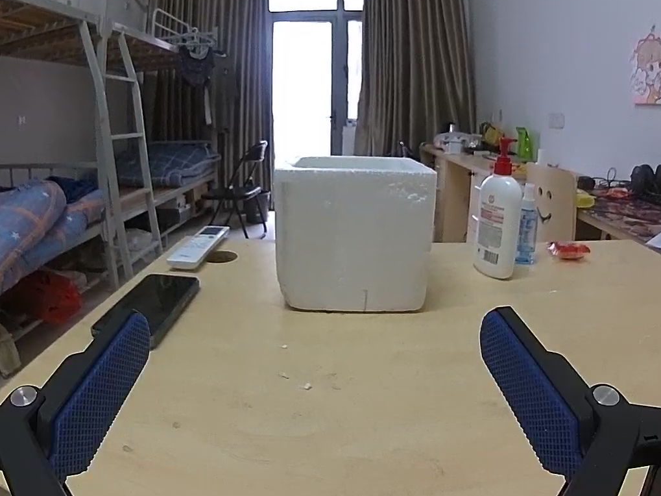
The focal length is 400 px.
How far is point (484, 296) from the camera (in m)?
0.459
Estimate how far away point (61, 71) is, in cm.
255.2
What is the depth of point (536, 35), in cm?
211.1
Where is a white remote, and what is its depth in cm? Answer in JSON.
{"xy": [189, 256], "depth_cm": 54.6}
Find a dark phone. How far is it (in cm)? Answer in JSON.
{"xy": [161, 297], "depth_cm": 42.3}
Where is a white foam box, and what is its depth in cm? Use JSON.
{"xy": [351, 221], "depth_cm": 40.8}
